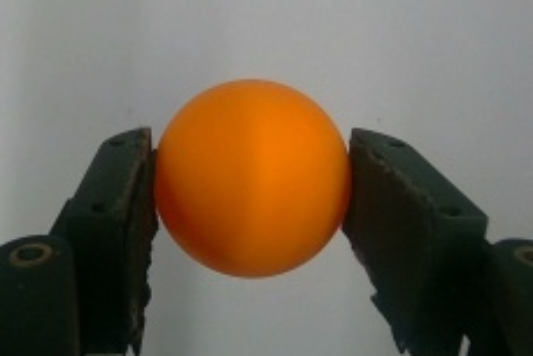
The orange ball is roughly 1.3 in across.
